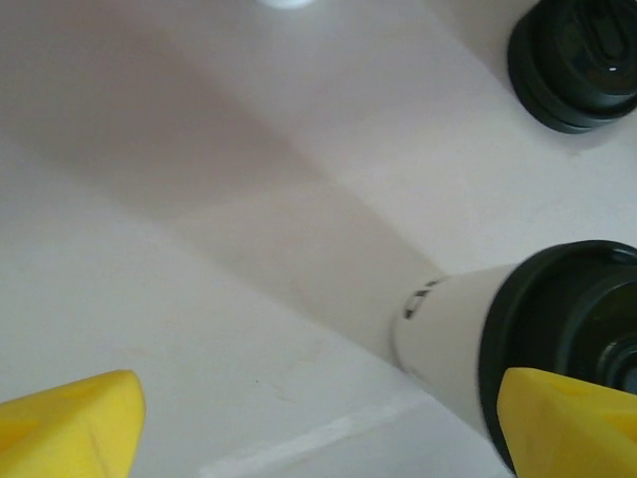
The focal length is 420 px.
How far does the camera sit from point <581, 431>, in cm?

Around 6.7 centimetres.

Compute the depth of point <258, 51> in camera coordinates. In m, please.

Around 0.233 metres.

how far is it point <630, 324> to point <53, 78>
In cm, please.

Around 26.7 centimetres.

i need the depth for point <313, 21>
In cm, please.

Around 24.1 centimetres.

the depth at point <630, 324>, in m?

Around 0.122 metres.

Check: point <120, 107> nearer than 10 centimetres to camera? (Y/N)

N.

